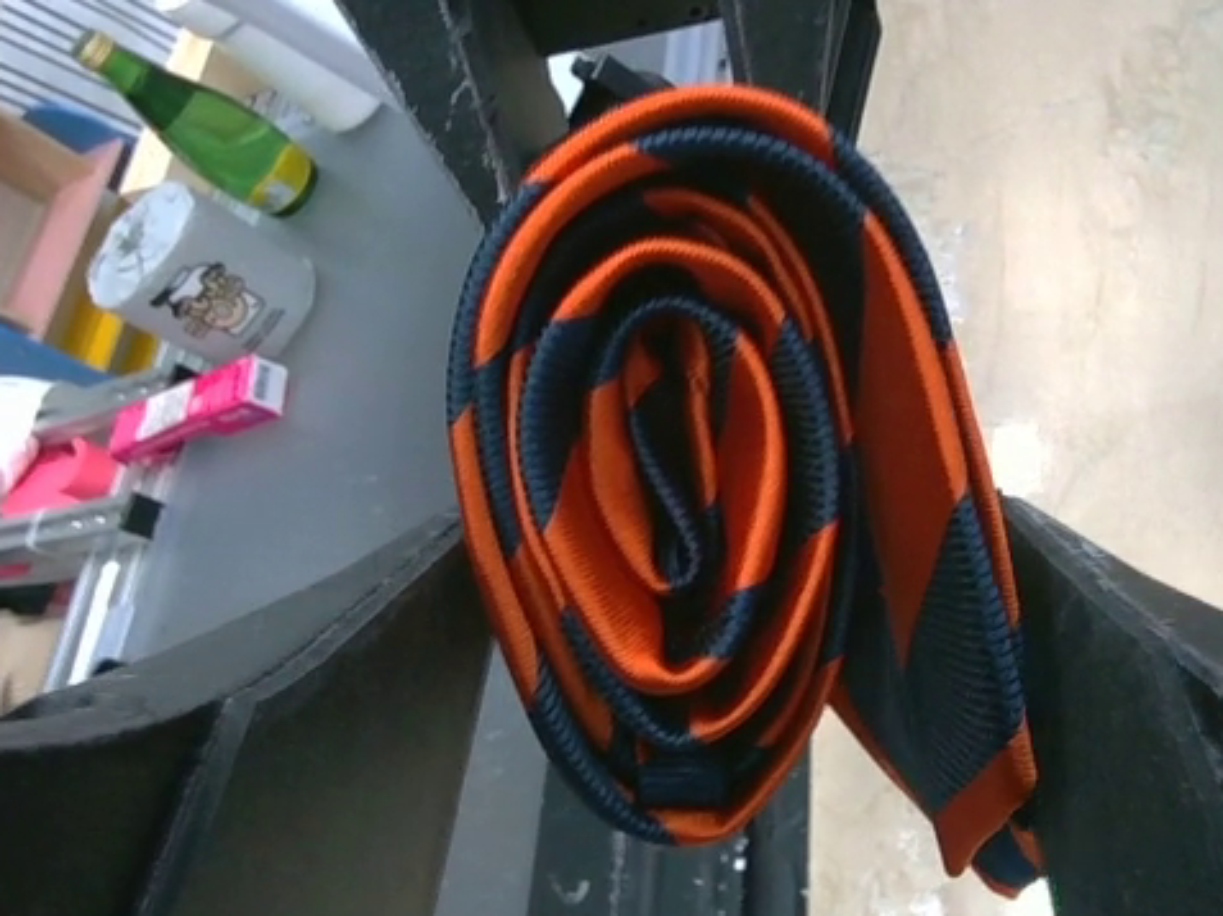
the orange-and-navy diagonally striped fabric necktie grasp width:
0.059 m
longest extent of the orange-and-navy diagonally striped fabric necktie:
0.084 m
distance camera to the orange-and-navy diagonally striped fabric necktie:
0.119 m
